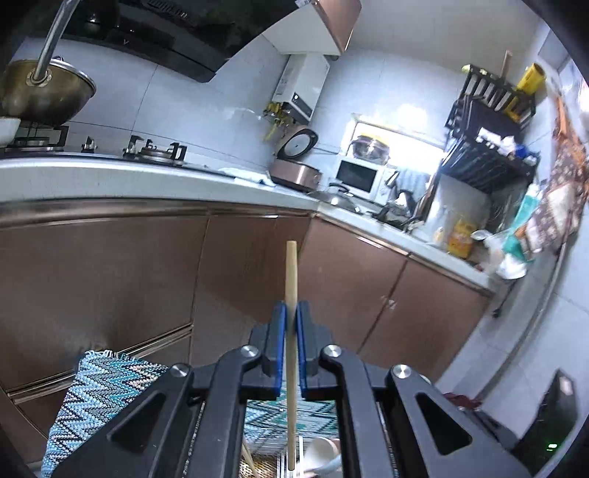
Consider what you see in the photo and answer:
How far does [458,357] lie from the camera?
0.72 meters

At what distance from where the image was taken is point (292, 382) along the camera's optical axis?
0.12 meters

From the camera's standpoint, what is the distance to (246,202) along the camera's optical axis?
54.6cm

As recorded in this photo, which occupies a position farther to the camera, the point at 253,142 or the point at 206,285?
the point at 253,142

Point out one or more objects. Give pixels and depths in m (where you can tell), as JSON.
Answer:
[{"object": "zigzag placemat", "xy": [91, 389]}, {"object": "wooden chopstick", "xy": [290, 279], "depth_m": 0.127}]

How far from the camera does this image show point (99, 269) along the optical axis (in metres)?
0.27

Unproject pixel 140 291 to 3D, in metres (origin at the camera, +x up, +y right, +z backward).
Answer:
(-0.086, -0.297, -0.367)

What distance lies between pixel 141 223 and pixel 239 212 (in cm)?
26.7

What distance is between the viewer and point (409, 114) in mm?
1206

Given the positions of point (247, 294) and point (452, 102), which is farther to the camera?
point (452, 102)

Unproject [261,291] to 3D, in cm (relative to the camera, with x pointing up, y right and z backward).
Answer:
(-16.6, -11.5, -85.6)

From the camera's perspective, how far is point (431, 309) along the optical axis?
31.41 inches

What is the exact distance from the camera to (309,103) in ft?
4.22

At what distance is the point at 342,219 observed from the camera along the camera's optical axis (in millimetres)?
934

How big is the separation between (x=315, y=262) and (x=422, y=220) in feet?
2.51

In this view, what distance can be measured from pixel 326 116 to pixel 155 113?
3.918 feet

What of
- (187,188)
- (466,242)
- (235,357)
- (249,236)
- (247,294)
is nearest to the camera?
(235,357)

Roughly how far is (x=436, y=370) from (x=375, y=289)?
0.53 meters
